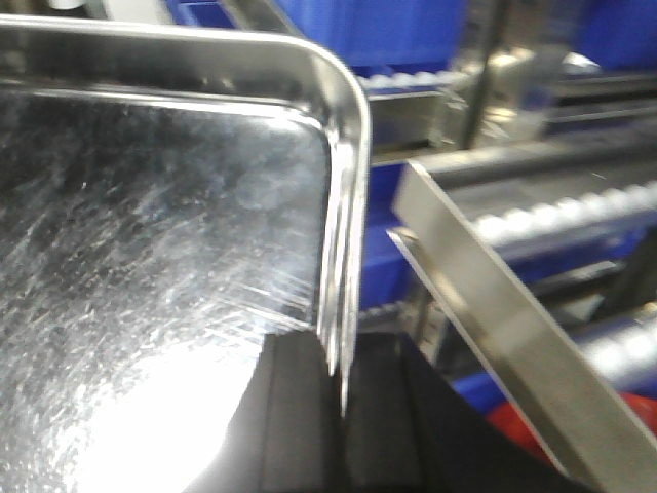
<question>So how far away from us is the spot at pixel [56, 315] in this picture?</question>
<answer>Approx. 15.4 centimeters.</answer>
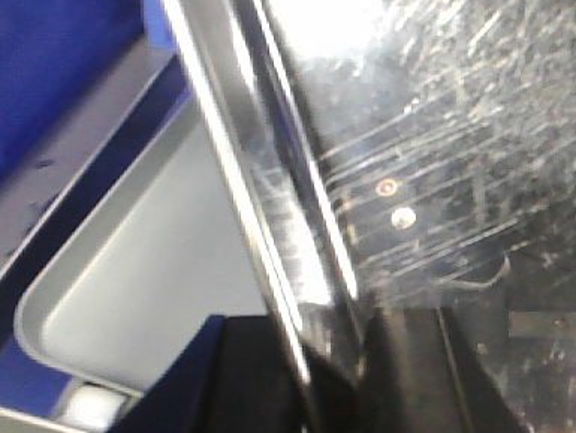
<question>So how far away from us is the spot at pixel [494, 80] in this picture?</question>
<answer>Approx. 11.8 centimeters.</answer>
